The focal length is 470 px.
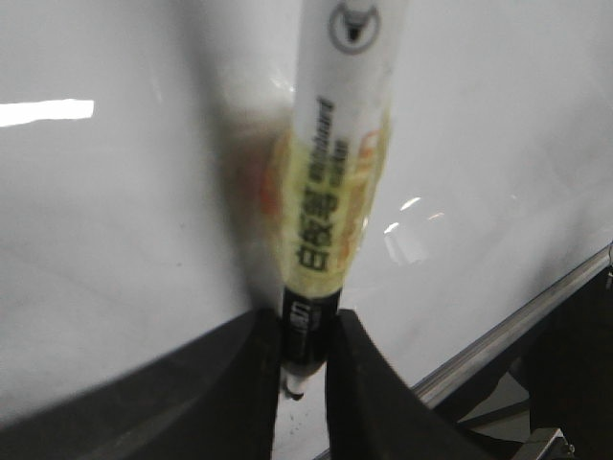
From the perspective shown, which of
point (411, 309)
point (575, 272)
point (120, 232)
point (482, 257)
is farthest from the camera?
point (575, 272)

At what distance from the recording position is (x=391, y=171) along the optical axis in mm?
150

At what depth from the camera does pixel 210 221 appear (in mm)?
106

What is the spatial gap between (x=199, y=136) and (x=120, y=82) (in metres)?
0.018

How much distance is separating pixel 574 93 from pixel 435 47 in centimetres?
11.2

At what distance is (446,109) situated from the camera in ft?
0.515

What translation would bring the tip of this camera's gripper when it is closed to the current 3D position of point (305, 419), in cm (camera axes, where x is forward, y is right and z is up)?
(4.5, 0.0, -3.8)

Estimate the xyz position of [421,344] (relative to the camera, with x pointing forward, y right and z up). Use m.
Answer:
(0.210, 0.051, -0.059)

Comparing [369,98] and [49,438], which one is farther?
[49,438]

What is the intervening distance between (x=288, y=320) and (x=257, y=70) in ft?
0.179

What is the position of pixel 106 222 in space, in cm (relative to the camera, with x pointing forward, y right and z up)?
(9.3, -3.9, -0.2)

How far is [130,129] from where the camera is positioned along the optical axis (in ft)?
0.295

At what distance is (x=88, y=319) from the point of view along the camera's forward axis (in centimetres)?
9.7

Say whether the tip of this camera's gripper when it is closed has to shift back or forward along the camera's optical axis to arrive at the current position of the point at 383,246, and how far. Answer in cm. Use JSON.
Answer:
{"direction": "forward", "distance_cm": 4.6}

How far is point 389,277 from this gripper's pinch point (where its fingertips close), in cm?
6.4

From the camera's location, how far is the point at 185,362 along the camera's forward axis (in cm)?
11.5

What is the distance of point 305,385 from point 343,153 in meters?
0.074

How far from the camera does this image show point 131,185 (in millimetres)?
94

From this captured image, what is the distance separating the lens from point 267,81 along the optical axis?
0.103 m

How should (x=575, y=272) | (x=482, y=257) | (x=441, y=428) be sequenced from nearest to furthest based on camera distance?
1. (x=441, y=428)
2. (x=482, y=257)
3. (x=575, y=272)

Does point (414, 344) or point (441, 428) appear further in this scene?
point (414, 344)

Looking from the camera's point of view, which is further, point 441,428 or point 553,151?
point 553,151

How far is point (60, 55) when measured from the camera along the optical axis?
7.9 cm

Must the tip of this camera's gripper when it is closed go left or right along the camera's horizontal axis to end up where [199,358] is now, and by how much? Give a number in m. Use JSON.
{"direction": "left", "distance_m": 0.026}

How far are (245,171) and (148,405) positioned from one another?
0.060 meters

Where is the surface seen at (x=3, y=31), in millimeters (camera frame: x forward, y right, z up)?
(73, -46, 27)

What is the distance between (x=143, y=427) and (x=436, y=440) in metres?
0.076
